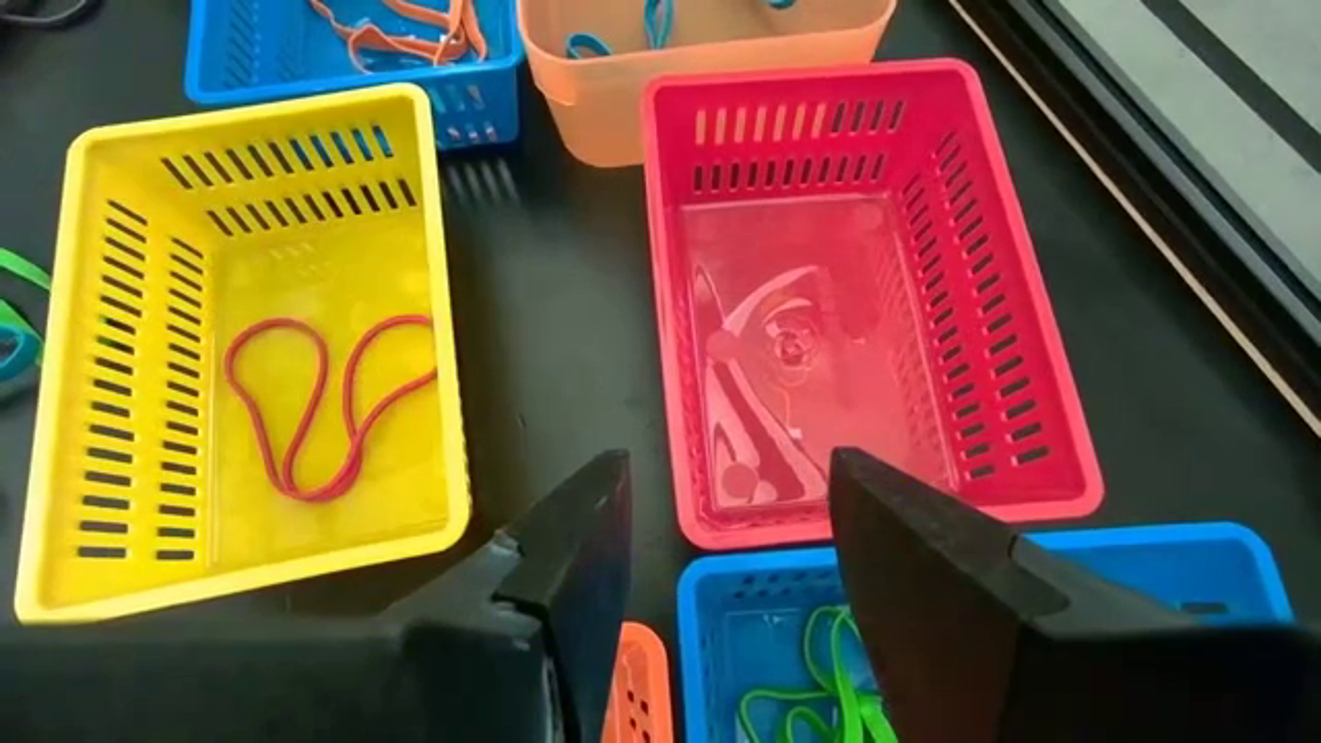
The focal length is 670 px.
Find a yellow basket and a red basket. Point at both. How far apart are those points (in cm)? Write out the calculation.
Yellow basket: pixel (250, 339), depth ~ 24.7 cm
Red basket: pixel (857, 289), depth ~ 25.6 cm
Difference in the image plane ~ 22.8 cm
Depth difference = 25.6 - 24.7 = 0.9 cm
Straight-line distance = sqrt(difference in the image plane**2 + depth difference**2) = sqrt(22.8**2 + 0.9**2) = 22.8 cm
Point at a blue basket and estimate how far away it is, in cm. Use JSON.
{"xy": [1173, 566], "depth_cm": 18.4}
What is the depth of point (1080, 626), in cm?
5.5
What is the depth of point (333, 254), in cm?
26.0
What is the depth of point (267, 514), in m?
0.23
